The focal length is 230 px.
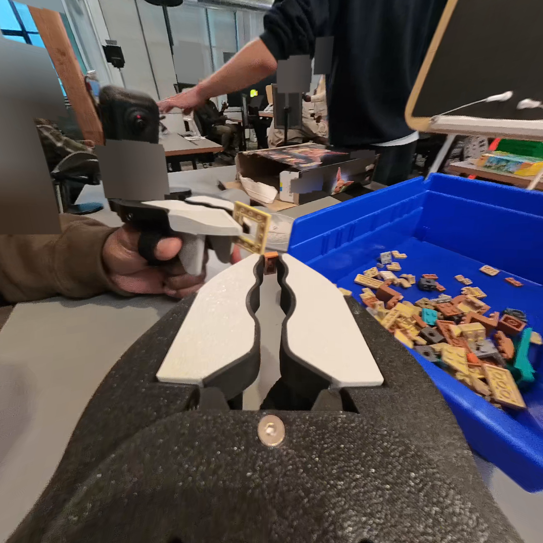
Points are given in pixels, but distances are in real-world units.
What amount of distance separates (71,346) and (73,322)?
37 mm

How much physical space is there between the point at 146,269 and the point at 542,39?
599mm

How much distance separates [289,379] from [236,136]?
4.951 metres

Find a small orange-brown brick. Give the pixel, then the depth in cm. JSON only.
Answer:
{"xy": [270, 263], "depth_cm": 13.8}

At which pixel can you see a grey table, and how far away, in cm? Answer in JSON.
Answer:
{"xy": [73, 338], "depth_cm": 23.2}

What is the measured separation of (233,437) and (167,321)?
47 mm

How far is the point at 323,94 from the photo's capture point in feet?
6.916

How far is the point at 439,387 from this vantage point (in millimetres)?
139

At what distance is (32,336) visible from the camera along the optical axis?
23.4 cm

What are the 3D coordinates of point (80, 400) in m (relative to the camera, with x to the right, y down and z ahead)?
(-0.153, 0.103, 0.183)

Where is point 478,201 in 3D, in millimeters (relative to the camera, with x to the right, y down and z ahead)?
(281, -95, 310)

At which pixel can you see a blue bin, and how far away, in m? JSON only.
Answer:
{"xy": [367, 223], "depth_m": 0.287}

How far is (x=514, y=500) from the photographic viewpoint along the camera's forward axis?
13.6 centimetres

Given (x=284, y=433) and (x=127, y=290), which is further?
(x=127, y=290)

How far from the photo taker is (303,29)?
61.4 centimetres

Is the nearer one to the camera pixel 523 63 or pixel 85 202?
pixel 523 63

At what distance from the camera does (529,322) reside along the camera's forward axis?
240mm

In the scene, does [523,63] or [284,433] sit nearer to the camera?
[284,433]

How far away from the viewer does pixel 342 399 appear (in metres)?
0.062

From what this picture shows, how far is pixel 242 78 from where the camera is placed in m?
0.671
